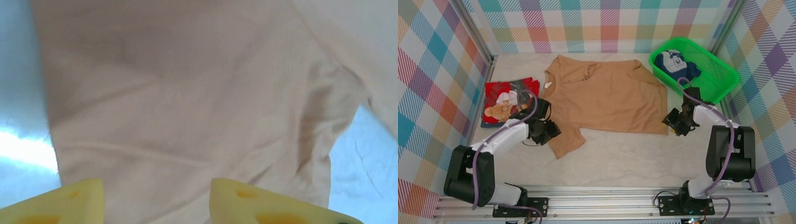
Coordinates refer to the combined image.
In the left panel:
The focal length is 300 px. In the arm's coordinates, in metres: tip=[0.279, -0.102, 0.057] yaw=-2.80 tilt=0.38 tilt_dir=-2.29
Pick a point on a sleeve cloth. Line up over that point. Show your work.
Sleeve cloth: at (181, 64)
Going straight down, the gripper lands at: (124, 137)
Offset right in the picture ≈ 0.026 m
Offset up in the picture ≈ 0.030 m
Picture right, in the arm's axes = (cos(yaw), sin(yaw)) = (cos(-2.80), sin(-2.80)) = (-0.942, -0.335)
Picture up, in the arm's axes = (-sin(yaw), cos(yaw)) = (0.335, -0.942)
Move = offset right * picture right + offset up * picture up = 0.026 * (-0.942, -0.335) + 0.030 * (0.335, -0.942) = (-0.014, -0.037) m
Target = tip + move = (0.279, -0.102) + (-0.014, -0.037) = (0.265, -0.139) m
Distance to move = sqrt((-0.014)^2 + (-0.037)^2) = 0.040 m
Lined up before moving (within 0.02 m)? 0.040 >= 0.02, so no
